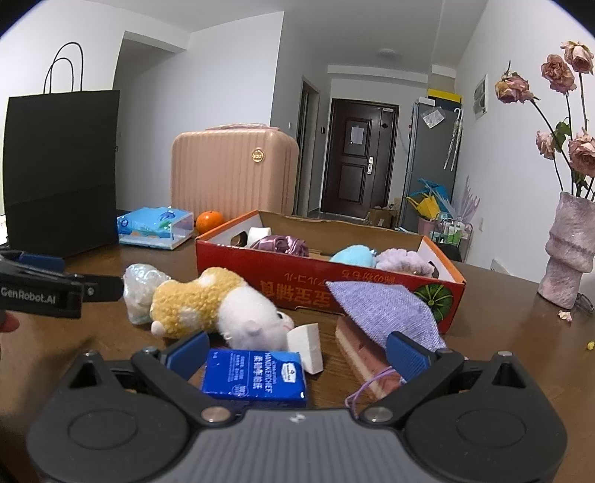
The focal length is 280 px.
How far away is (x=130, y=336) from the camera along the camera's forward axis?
242 millimetres

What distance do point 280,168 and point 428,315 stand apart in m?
0.465

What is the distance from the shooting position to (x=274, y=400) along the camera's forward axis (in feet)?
0.560

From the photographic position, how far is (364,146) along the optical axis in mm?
4364

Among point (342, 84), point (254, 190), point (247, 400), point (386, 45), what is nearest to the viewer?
point (247, 400)

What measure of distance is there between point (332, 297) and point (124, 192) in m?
4.464

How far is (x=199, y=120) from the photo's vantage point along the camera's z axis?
280.6 cm

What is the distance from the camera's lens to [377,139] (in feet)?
13.936

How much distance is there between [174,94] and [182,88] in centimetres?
13.7

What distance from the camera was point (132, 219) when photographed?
1.538 feet

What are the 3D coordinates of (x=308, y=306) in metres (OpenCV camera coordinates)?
(0.012, 0.045, 0.322)

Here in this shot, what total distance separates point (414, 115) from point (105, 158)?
2.985m

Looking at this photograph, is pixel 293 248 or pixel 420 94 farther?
pixel 420 94

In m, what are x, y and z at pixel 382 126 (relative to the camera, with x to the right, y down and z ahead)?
(1.434, -2.423, 4.135)

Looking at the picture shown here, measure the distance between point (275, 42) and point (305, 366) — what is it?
3213 mm

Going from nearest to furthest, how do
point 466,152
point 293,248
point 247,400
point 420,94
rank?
1. point 247,400
2. point 293,248
3. point 466,152
4. point 420,94

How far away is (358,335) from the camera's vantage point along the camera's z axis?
23.4 cm

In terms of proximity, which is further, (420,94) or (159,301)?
(420,94)

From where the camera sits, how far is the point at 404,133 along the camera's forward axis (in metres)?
4.026

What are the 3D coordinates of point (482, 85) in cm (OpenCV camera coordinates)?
(144.2, -143.9, 144.7)

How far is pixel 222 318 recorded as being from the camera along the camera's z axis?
238mm

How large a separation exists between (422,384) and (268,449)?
0.152 feet

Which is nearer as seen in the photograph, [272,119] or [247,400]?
[247,400]
